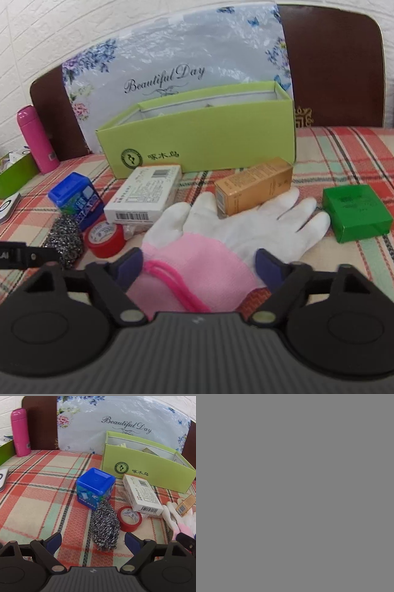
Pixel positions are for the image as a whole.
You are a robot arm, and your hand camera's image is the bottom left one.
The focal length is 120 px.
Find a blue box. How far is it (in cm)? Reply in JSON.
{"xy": [94, 486], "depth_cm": 19.3}
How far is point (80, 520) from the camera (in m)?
0.211
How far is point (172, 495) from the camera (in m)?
0.286
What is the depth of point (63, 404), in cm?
28.7
